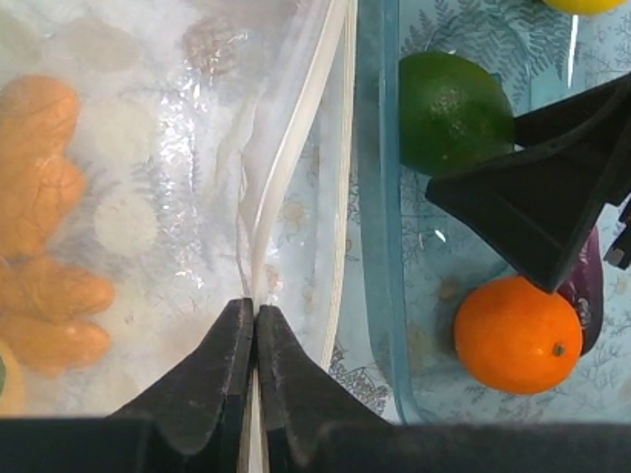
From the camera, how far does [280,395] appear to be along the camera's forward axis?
8.8cm

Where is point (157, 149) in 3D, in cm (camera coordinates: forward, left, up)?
(30.3, 8.1, 4.4)

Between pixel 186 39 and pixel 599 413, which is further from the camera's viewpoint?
pixel 599 413

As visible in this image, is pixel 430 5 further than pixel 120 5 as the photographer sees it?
Yes

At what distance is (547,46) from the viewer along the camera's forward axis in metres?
0.433

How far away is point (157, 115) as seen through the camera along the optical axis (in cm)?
30.1

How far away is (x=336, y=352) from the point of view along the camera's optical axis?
38.7 cm

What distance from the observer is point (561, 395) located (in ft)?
1.624

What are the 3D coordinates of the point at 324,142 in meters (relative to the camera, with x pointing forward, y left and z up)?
(0.350, -0.005, 0.054)

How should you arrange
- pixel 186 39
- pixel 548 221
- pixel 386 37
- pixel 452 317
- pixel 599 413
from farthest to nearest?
pixel 599 413, pixel 452 317, pixel 386 37, pixel 186 39, pixel 548 221

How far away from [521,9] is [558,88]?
6.3 cm

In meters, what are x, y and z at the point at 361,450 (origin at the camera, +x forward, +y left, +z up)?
(0.033, -0.002, -0.012)

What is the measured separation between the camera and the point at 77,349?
0.266m

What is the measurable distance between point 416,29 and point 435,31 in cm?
1.4

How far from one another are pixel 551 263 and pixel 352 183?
13.6 cm

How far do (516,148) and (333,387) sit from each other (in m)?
0.301

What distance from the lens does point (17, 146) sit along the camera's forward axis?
0.246 m

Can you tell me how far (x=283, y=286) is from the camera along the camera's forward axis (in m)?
0.360

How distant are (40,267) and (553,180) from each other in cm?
22.6

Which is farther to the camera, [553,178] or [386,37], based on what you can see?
[386,37]

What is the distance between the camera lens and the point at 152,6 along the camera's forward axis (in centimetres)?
29.7

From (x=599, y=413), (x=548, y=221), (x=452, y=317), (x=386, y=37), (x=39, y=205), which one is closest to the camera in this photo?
(x=39, y=205)

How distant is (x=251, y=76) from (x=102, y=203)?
105 mm
